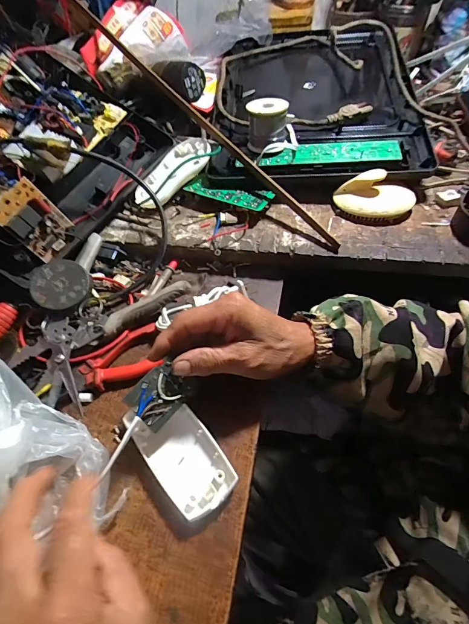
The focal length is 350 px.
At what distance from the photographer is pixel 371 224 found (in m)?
0.427

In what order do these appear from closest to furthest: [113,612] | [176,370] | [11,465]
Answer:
[113,612] → [11,465] → [176,370]

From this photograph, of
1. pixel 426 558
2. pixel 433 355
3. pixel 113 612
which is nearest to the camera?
pixel 113 612

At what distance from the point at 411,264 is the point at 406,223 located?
0.208ft

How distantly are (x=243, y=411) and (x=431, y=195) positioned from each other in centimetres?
37.0

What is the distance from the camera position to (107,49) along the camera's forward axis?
1.908ft

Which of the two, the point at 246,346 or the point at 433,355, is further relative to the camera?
the point at 433,355

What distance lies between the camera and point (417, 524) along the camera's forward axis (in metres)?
0.444

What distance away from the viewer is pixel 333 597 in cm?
43.0

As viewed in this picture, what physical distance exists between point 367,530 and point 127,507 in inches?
13.67

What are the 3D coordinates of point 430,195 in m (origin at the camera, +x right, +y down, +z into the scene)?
(0.254, -0.152, 0.456)

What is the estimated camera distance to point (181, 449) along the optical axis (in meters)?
0.308

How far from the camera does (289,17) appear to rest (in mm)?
716

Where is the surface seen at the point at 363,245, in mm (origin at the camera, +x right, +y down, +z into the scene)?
(150, -77, 408)

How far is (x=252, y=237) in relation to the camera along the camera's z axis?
42.9cm

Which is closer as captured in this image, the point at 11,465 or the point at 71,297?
the point at 11,465

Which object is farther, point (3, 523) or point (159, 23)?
point (159, 23)

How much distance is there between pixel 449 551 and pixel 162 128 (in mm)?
658

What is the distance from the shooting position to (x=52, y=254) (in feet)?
1.374

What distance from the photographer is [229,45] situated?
2.084 ft

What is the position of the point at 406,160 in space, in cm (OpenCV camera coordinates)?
(21.9, -19.4, 44.8)

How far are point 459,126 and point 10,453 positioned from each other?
0.673 m

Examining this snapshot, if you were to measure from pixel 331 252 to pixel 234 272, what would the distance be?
0.383 feet
